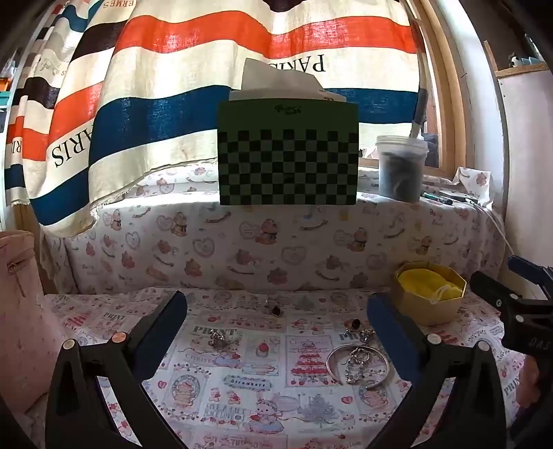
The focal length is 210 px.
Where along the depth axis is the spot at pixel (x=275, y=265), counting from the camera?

I'd estimate 12.1 inches.

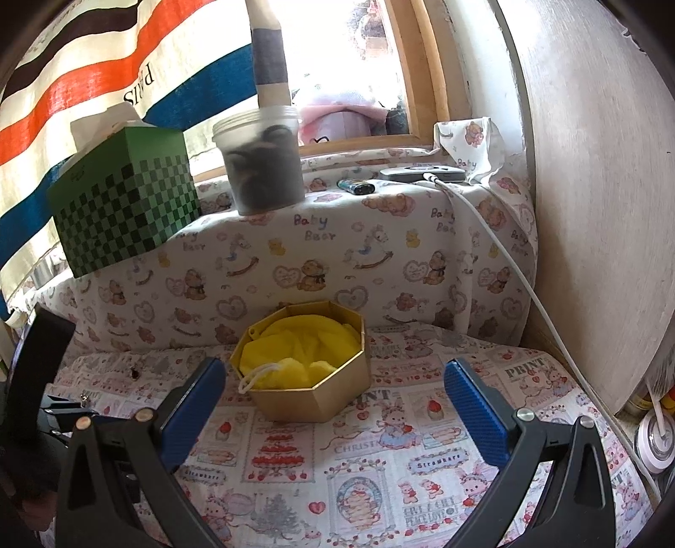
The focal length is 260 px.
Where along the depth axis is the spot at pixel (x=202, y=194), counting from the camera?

I'd estimate 12.2 inches.

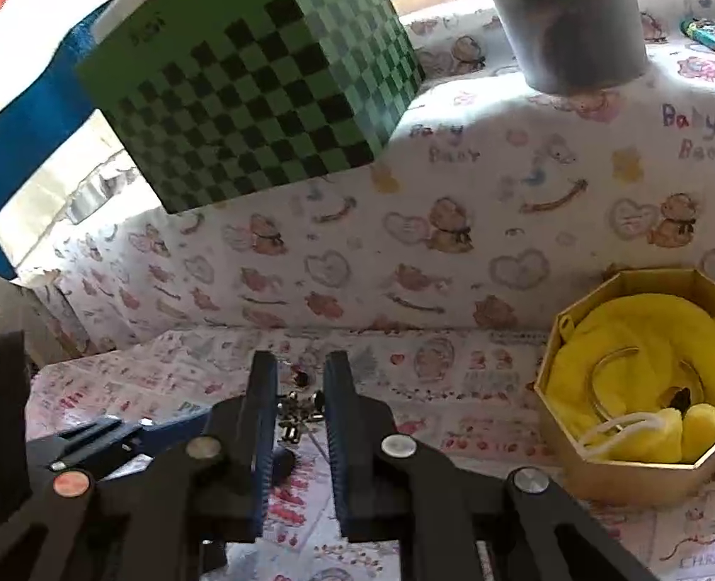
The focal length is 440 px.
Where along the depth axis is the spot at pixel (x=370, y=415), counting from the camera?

I'd estimate 3.6 inches.

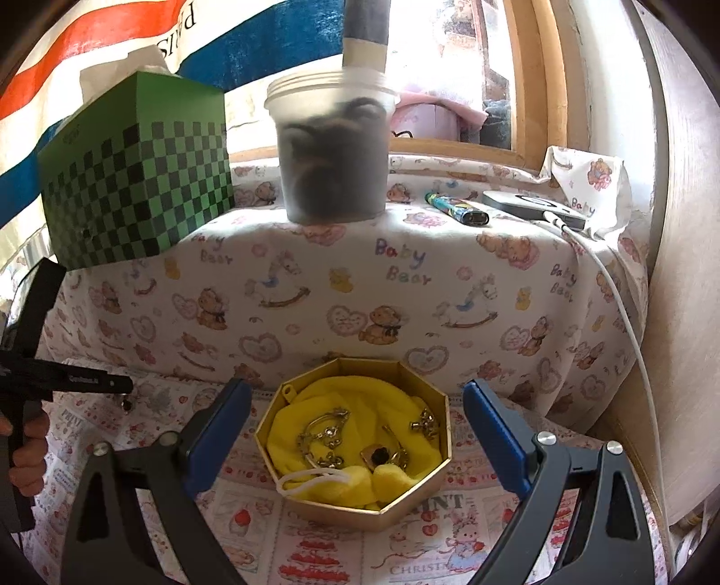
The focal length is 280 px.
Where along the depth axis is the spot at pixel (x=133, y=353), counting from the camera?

I'd estimate 8.8 inches.

